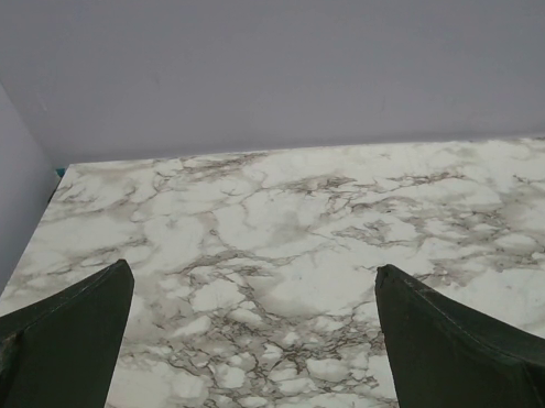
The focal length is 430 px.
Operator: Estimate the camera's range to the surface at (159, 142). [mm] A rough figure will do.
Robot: The camera is separated from the surface at (159, 142) by 654 mm.
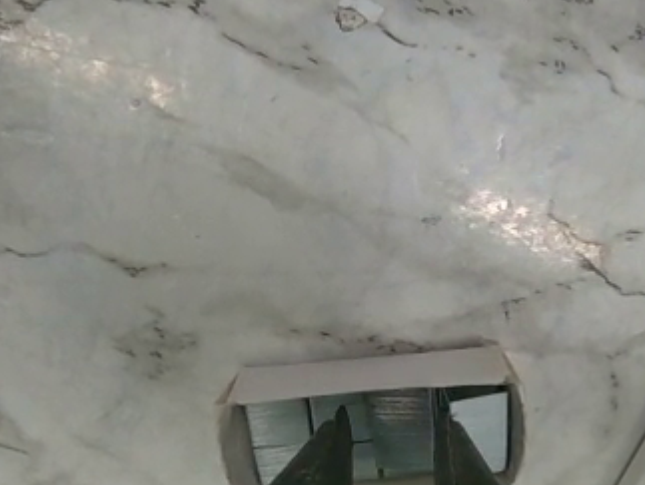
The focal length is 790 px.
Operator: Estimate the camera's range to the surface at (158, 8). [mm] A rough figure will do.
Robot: The camera is separated from the surface at (158, 8) by 133 mm.
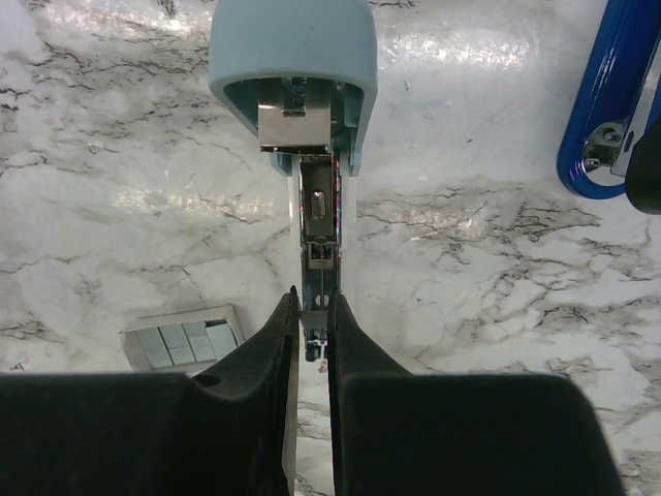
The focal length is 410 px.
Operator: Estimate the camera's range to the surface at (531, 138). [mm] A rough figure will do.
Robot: The camera is separated from the surface at (531, 138) by 173 mm.
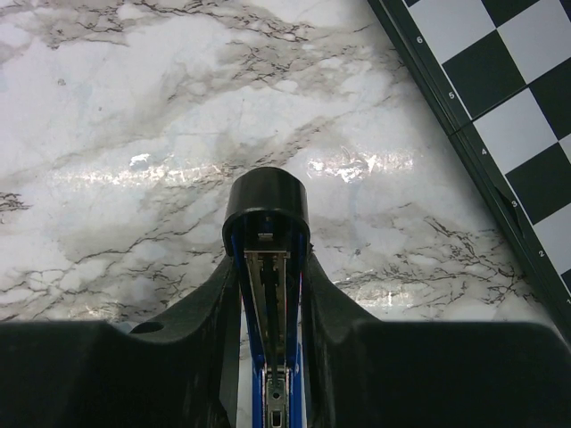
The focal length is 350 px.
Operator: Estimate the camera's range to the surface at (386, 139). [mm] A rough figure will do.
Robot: The camera is separated from the surface at (386, 139) by 218 mm.
